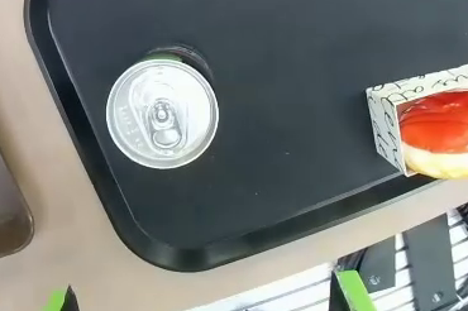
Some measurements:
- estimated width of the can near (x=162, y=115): 0.051 meters
